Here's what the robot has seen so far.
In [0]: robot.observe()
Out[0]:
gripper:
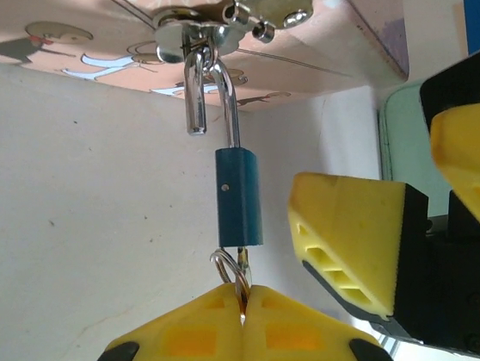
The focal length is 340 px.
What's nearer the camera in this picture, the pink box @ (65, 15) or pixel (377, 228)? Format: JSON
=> {"estimate": "pink box @ (65, 15)"}
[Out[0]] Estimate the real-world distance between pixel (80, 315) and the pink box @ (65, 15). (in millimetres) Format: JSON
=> {"estimate_mm": 87}
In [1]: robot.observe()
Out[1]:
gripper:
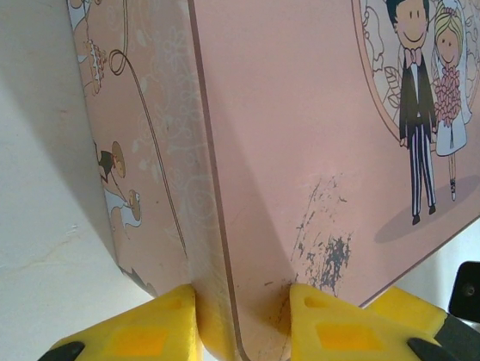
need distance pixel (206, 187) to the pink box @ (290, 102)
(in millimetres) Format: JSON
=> {"estimate_mm": 33}
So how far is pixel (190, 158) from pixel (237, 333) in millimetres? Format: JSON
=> {"estimate_mm": 44}
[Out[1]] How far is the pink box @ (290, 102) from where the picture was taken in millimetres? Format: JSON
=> {"estimate_mm": 89}
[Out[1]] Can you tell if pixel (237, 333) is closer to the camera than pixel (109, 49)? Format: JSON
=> {"estimate": true}
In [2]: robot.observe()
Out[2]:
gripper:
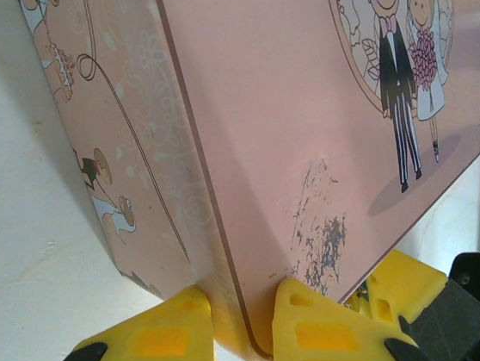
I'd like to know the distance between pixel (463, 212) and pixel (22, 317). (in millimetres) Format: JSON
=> {"estimate_mm": 526}
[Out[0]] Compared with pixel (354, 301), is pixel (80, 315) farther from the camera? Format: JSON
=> {"estimate": false}
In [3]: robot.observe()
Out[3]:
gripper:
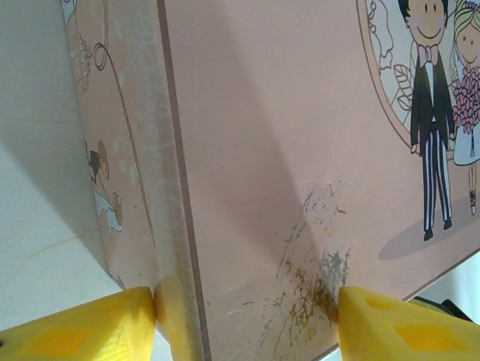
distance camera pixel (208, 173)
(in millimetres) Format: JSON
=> {"estimate_mm": 68}
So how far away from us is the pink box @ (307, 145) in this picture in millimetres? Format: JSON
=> {"estimate_mm": 82}
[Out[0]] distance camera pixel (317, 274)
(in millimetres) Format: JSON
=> {"estimate_mm": 141}
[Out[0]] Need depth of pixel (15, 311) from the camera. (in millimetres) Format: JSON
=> {"estimate_mm": 91}
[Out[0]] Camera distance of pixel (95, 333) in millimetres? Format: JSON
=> {"estimate_mm": 111}
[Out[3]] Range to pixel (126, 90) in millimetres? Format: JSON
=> {"estimate_mm": 76}
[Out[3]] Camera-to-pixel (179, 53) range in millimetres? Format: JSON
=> {"estimate_mm": 63}
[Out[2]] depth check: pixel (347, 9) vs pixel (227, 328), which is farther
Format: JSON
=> {"estimate": "pixel (347, 9)"}
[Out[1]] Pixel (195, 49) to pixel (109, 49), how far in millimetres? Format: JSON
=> {"estimate_mm": 46}
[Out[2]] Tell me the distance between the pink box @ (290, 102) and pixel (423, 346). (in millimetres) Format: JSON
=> {"estimate_mm": 139}
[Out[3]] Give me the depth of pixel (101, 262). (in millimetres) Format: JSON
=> {"estimate_mm": 137}
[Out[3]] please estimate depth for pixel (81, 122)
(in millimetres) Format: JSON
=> {"estimate_mm": 129}
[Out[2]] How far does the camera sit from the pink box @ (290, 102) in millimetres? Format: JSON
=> {"estimate_mm": 91}
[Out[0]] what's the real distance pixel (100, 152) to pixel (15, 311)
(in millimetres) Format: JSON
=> {"estimate_mm": 54}
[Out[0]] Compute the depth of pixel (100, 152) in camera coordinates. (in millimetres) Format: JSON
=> {"estimate_mm": 117}
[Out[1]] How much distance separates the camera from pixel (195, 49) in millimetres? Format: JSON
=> {"estimate_mm": 73}
